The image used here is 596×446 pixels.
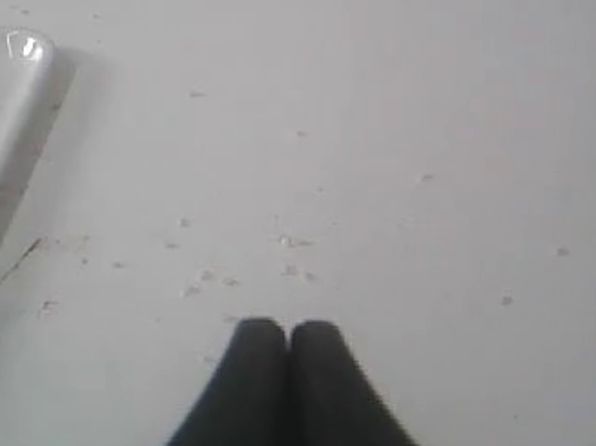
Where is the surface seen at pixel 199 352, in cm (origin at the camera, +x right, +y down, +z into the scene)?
(-3.6, 4.7, 33.1)

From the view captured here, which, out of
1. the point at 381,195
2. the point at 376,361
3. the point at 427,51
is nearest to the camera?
the point at 376,361

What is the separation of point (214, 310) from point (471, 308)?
3.86 inches

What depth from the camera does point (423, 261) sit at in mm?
368

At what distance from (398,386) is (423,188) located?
0.111 metres

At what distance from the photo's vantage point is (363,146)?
426 mm

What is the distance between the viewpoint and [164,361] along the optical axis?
12.92 inches

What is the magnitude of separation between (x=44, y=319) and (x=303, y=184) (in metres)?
0.128

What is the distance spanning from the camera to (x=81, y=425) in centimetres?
30.7

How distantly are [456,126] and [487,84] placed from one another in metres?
0.043

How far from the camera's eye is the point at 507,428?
0.310 m

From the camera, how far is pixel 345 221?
387mm

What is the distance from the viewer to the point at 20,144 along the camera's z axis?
1.387 ft

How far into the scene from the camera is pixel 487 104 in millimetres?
453

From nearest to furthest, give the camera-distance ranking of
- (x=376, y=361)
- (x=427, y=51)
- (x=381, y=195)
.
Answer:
1. (x=376, y=361)
2. (x=381, y=195)
3. (x=427, y=51)

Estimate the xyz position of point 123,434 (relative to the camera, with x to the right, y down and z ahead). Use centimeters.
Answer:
(-5.8, 7.0, 30.5)

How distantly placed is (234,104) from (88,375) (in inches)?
6.96

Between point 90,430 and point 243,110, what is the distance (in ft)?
0.635

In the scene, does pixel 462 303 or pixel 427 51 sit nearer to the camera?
pixel 462 303

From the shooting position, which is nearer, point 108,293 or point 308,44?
point 108,293

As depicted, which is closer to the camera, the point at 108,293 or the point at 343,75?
the point at 108,293

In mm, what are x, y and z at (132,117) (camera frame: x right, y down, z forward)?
(-82, -52, 442)

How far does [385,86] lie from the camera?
46.6 cm
